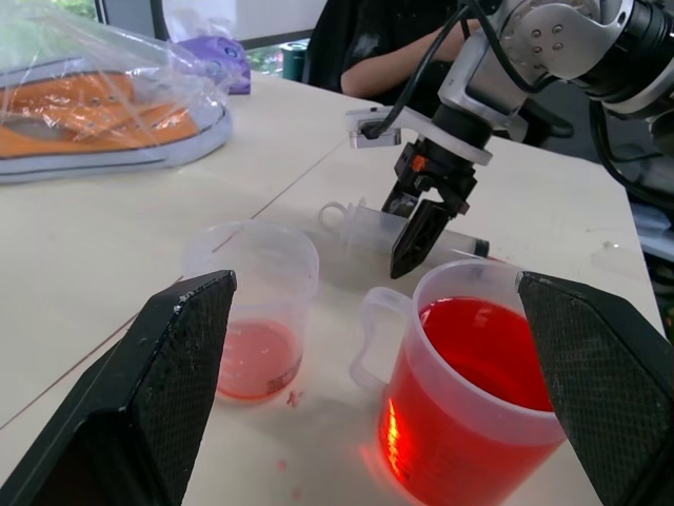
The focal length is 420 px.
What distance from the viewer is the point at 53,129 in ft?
1.36

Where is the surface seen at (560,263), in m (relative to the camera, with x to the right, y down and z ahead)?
(0.223, 0.006, 0.411)

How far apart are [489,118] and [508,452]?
218 millimetres

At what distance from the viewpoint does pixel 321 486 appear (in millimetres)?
219

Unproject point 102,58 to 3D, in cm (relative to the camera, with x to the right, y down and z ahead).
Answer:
(-24.6, -20.9, 42.9)

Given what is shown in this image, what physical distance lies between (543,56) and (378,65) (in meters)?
0.75

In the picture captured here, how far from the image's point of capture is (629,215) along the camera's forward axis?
512 millimetres

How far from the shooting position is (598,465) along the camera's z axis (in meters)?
0.07

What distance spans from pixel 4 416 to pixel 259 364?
14.1 cm

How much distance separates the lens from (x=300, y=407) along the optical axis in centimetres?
25.4

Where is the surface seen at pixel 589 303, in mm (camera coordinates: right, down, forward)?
(46, 8, 75)

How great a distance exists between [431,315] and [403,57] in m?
0.85

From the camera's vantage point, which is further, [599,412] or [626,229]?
[626,229]

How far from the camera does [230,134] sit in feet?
1.71

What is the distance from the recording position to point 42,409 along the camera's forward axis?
231 mm

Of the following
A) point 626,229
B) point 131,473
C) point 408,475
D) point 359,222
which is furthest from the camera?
point 626,229

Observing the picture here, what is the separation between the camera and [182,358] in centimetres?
7.1

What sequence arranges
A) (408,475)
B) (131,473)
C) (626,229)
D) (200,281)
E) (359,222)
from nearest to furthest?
(131,473)
(200,281)
(408,475)
(359,222)
(626,229)

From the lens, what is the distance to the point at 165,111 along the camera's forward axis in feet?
1.52

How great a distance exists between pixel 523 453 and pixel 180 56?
20.45 inches

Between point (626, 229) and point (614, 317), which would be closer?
point (614, 317)

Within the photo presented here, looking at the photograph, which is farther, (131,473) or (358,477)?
(358,477)

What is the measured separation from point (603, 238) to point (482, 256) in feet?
0.69
